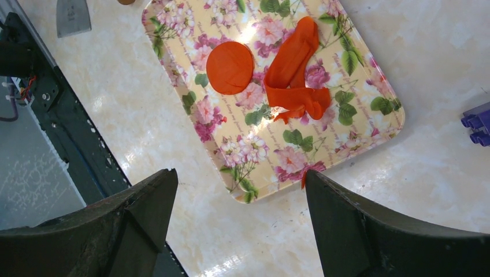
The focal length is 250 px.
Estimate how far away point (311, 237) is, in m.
0.30
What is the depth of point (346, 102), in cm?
26.0
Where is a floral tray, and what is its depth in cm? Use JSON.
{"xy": [264, 151], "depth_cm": 30.5}
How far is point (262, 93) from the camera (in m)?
0.29
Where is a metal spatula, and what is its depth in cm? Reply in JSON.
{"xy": [74, 25], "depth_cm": 42.1}
